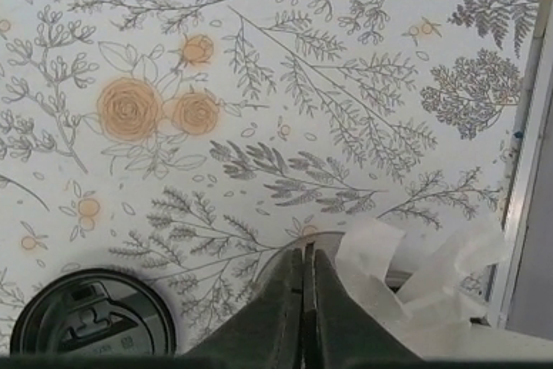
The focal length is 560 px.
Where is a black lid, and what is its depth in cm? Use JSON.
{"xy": [99, 312], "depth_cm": 33.5}
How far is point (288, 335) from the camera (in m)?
0.089
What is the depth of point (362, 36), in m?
0.358
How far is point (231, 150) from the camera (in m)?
0.353
